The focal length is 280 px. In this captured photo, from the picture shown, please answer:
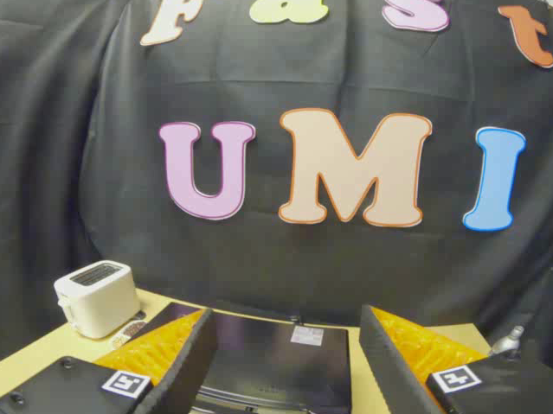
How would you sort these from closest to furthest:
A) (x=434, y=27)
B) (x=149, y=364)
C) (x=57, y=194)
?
(x=149, y=364), (x=434, y=27), (x=57, y=194)

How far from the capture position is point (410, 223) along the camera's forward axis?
2.065ft

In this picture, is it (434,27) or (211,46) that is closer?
(434,27)

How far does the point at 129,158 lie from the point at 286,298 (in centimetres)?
68.4

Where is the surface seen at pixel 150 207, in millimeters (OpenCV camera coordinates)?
(-391, 4, 817)

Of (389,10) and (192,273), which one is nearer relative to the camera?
(389,10)

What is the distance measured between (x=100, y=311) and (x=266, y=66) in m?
0.818

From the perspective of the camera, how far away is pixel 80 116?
789mm

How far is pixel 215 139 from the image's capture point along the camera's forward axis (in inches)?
28.39

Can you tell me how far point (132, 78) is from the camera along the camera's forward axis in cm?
75.8

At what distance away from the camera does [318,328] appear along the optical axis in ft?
1.447

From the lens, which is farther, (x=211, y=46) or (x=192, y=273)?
(x=192, y=273)

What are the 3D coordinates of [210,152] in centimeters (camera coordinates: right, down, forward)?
(-17.7, -16.6, 73.2)

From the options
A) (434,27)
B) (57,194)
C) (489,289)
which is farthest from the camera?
(57,194)

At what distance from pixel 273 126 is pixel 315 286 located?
1.595ft

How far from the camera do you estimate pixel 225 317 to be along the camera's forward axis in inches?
18.52

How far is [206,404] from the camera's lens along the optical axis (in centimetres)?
26.2

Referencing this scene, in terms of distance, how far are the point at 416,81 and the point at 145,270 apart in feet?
3.374

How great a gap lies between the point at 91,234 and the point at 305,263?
805 mm

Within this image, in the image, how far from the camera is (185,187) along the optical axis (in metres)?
0.772

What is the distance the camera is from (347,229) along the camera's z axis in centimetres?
67.2

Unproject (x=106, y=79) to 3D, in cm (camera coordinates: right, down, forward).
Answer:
(-61.8, -51.4, 78.0)

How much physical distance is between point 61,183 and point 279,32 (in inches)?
35.63
